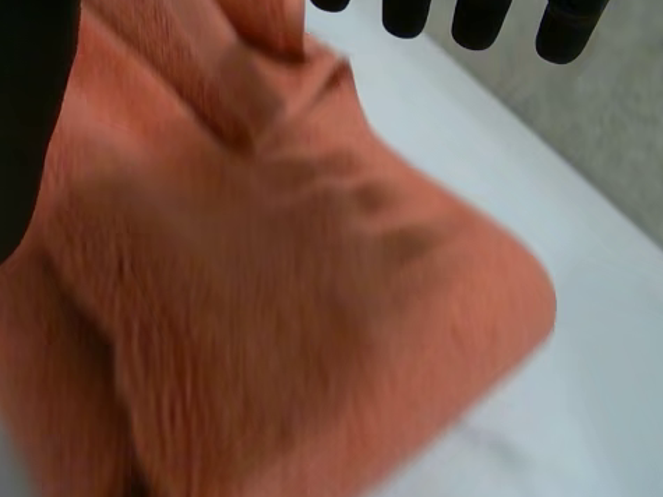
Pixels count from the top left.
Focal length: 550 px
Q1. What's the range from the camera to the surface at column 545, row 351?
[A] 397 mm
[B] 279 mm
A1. B

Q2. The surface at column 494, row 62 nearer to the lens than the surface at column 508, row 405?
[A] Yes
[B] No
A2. B

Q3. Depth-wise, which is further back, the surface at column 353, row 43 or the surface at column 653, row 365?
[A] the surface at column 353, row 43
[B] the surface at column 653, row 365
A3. A

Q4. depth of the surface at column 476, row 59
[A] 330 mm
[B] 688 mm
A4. B

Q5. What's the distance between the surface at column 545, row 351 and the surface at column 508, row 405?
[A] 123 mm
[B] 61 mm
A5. B

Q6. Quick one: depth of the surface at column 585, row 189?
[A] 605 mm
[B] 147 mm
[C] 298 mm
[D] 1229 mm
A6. A

